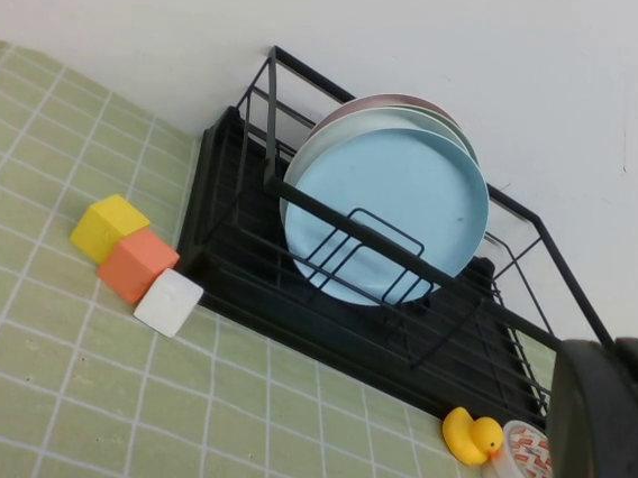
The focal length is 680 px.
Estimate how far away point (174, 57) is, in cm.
72.4
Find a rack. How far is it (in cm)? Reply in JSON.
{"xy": [435, 370], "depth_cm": 66.4}
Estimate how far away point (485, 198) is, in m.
0.658
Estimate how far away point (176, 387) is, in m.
0.474
